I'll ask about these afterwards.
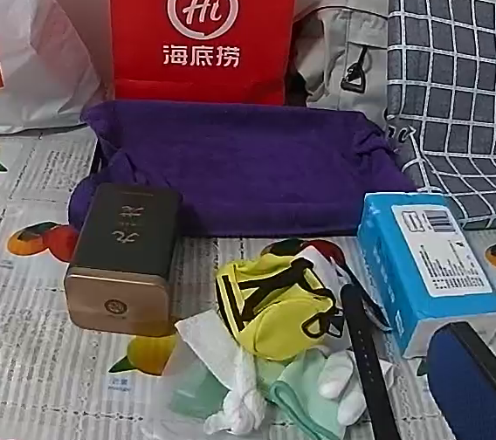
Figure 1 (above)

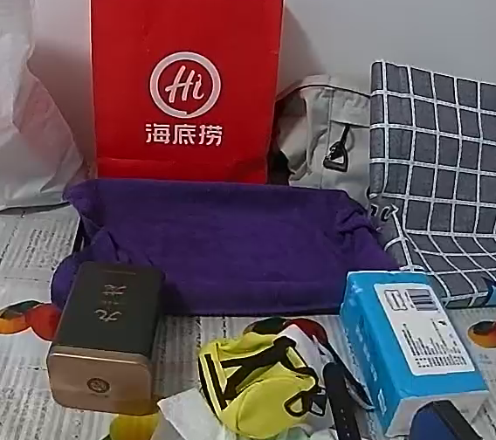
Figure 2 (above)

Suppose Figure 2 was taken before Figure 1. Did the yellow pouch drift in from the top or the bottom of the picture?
the bottom
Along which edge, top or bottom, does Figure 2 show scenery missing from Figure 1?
top
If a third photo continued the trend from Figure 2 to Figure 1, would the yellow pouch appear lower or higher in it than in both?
higher
